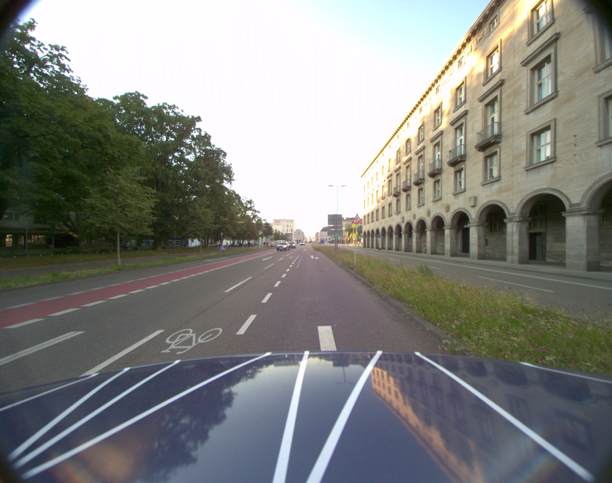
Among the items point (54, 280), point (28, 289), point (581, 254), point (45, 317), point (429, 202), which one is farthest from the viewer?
point (429, 202)

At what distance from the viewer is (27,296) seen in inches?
295

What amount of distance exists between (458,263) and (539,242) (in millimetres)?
6282

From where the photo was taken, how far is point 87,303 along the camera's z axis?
6.35 m

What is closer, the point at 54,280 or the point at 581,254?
the point at 54,280

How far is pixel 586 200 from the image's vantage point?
1134cm

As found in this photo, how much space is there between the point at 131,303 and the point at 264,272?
639 cm

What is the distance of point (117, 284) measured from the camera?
9552 mm

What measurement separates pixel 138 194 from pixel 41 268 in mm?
7088

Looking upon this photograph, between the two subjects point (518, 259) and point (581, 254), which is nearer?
point (581, 254)

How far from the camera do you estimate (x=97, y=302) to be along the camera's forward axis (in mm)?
6376

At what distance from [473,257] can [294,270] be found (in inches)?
670

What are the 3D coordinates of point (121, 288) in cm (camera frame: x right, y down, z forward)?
(-734, 176, 847)

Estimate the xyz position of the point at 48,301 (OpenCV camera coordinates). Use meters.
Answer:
(-8.11, 1.81, 6.73)

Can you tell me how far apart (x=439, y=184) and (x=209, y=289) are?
2695 cm

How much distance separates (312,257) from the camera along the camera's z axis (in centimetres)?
2195

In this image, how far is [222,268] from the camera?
14.2 m

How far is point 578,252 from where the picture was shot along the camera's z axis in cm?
1168

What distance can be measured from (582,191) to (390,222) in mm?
27653

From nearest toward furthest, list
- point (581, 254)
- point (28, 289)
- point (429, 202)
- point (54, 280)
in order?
point (28, 289) → point (54, 280) → point (581, 254) → point (429, 202)

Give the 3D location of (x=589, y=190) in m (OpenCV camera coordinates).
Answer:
(14.71, -2.75, 11.18)

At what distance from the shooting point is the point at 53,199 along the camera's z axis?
11.3 m

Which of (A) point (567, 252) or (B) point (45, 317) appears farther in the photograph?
(A) point (567, 252)
